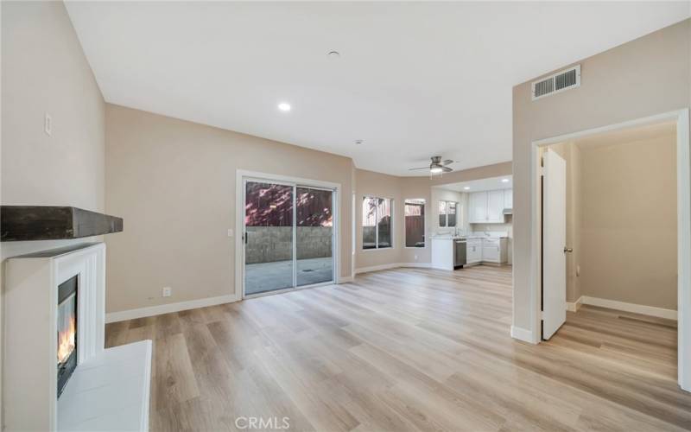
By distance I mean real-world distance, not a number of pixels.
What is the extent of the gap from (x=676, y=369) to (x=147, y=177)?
5.82 m

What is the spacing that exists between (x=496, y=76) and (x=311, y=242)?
12.9 feet

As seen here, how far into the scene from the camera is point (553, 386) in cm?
189

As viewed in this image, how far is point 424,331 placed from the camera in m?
2.89

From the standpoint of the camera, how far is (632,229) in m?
3.66

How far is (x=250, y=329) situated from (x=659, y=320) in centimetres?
512

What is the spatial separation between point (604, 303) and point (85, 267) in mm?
6081

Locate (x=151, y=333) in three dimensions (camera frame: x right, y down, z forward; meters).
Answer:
(-2.15, 1.30, 2.82)

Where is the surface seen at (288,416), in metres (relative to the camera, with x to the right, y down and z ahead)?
(-0.37, 1.28, 1.61)

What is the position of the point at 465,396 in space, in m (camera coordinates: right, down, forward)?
(0.85, 1.27, 1.79)

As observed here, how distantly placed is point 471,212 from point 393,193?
3217mm

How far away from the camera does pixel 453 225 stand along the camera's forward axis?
8430 mm

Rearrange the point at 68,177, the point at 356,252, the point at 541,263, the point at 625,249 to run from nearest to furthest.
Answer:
the point at 68,177 < the point at 541,263 < the point at 625,249 < the point at 356,252

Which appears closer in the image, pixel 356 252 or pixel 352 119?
pixel 352 119

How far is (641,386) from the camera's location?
74.4 inches

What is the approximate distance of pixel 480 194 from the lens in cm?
847

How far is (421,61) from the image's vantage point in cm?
231

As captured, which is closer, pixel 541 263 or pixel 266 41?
pixel 266 41

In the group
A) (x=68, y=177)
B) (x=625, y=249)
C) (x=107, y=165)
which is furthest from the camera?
(x=625, y=249)

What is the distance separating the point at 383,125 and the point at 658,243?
4118mm

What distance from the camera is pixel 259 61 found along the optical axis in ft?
7.61

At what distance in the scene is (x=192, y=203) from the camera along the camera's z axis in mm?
3703

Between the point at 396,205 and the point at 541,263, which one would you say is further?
the point at 396,205
